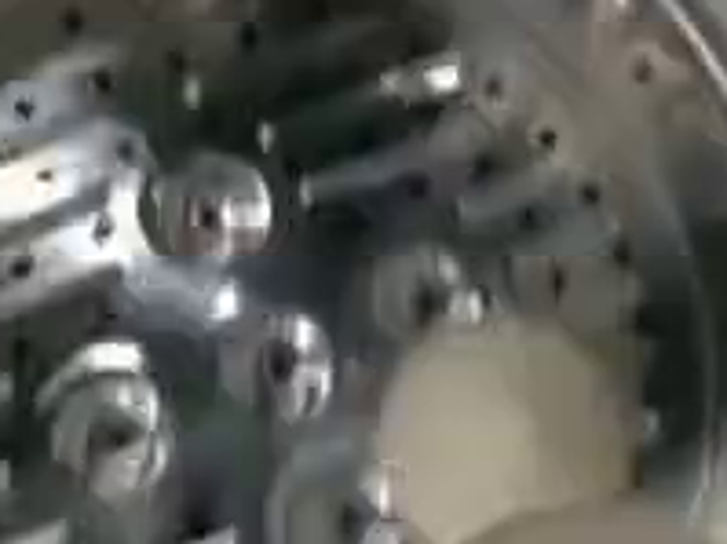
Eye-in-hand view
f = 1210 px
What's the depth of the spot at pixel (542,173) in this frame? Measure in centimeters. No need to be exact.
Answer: 40 cm.
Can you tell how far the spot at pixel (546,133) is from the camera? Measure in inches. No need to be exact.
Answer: 16 in.
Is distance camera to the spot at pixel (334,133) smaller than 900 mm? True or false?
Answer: True.
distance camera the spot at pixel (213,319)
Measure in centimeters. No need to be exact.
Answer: 37 cm.
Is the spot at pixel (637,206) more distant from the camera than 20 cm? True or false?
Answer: True.
